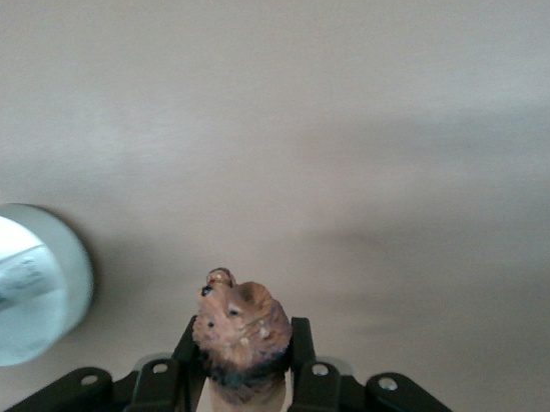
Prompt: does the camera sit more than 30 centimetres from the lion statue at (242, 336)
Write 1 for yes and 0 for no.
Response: 0

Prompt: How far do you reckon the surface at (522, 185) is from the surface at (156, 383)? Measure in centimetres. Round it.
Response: 28 centimetres

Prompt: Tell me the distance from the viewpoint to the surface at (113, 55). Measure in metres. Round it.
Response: 0.28 metres

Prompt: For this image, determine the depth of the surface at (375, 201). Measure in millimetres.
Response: 288 millimetres

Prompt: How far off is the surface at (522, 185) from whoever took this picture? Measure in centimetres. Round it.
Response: 28 centimetres

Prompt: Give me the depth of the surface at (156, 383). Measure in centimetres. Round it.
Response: 11 centimetres

